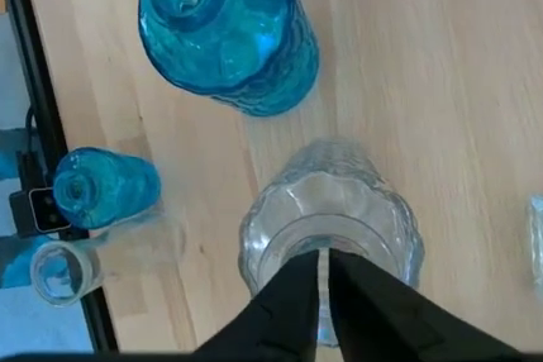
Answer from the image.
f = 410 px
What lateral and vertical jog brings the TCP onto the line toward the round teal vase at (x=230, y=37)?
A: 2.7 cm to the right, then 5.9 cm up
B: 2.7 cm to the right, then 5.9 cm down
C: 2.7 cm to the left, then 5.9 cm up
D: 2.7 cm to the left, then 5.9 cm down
C
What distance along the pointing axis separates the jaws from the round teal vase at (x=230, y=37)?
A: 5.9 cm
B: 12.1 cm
A
